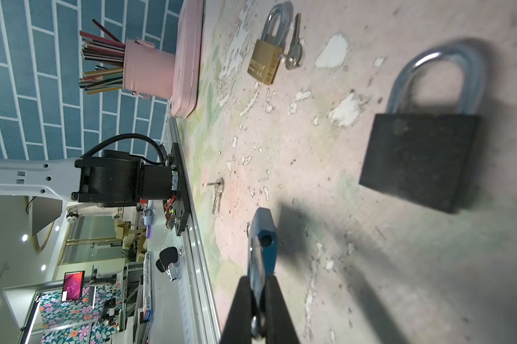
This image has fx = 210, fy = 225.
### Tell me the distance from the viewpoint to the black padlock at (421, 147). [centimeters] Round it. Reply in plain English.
The estimated depth of the black padlock at (421, 147) from the camera is 7 centimeters.

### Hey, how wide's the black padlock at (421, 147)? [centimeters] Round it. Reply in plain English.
Side to side, the width of the black padlock at (421, 147) is about 3 centimeters.

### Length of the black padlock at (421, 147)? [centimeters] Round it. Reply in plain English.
The estimated length of the black padlock at (421, 147) is 6 centimeters.

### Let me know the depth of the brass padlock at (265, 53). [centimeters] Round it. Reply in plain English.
The brass padlock at (265, 53) appears at a camera distance of 16 centimeters.

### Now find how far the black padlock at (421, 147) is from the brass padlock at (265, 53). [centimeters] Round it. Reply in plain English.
The straight-line distance between the brass padlock at (265, 53) and the black padlock at (421, 147) is 13 centimeters.

